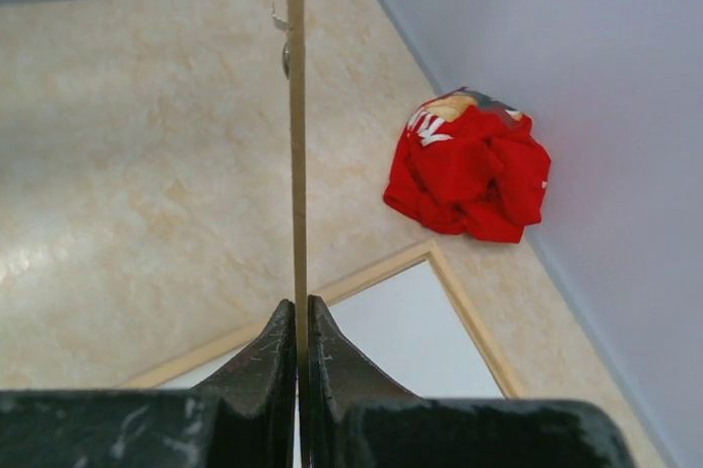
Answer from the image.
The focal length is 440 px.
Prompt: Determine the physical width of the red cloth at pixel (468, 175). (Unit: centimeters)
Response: 22.0 cm

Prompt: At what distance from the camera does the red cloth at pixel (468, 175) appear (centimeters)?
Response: 58.2 cm

